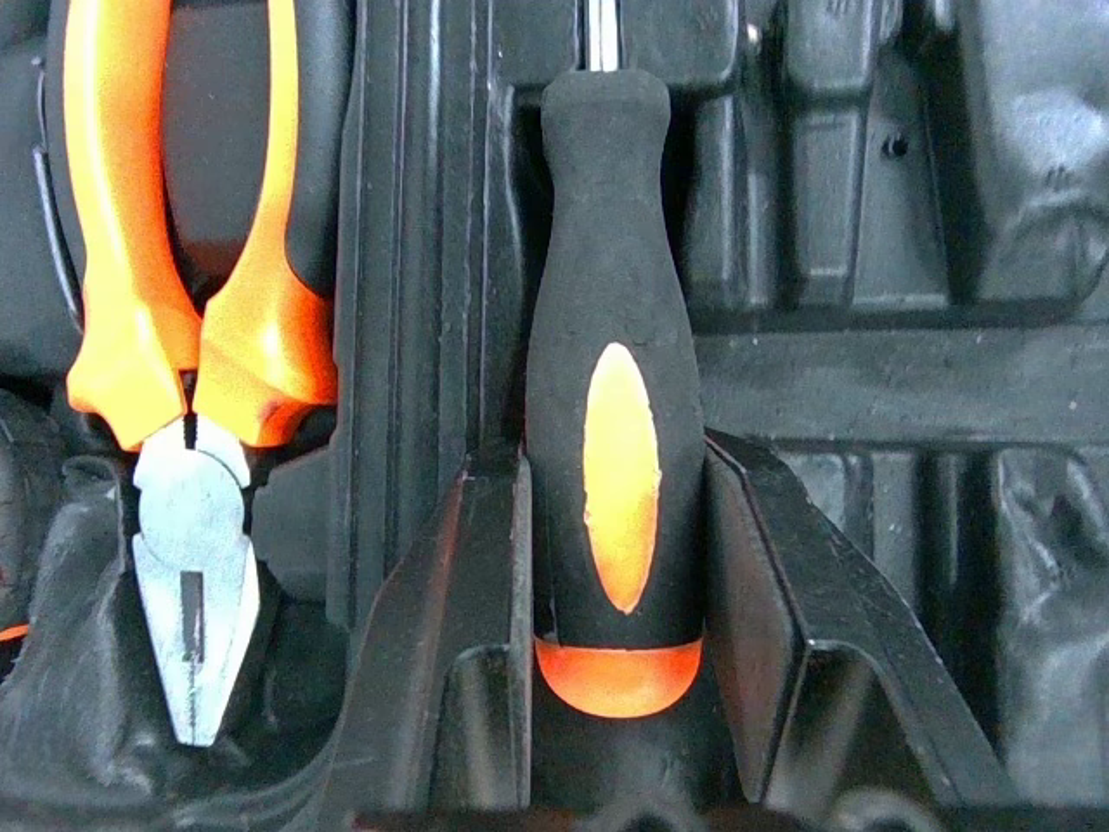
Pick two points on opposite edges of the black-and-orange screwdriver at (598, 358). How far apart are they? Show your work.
Real size ≈ 2.0 cm
Edge pixels: (529, 358), (693, 358)
Size in pixels = 693 − 529 = 164 px
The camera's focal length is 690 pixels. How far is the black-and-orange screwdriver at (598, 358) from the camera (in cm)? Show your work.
Depth = focal length × real size / size in pixels = 690 × 2.0 / 164 = 8.4 cm
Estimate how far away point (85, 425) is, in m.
0.11
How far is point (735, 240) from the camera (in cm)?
9.6
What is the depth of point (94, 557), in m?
0.11
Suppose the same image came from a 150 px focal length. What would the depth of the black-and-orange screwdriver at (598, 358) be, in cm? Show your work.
Depth = focal length × real size / size in pixels = 150 × 2.0 / 164 = 1.8 cm
